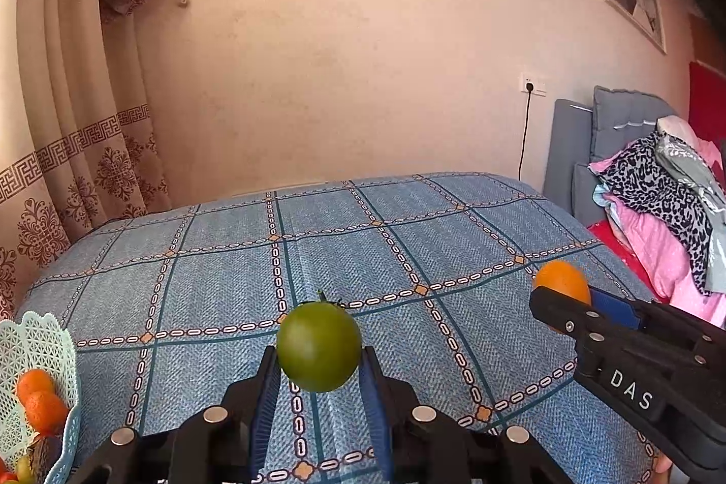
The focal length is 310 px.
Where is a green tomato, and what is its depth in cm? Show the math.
Position in the image: (319, 342)
Endpoints: (319, 302), (319, 391)
Span in pixels = 391 - 302 = 89 px
Physical span ≈ 3.2 cm
Distance from the camera = focal length * physical span / span in pixels = 310 * 3.2 / 89 = 11.1 cm
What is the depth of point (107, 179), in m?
0.605
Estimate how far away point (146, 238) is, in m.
0.388
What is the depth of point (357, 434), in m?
0.179
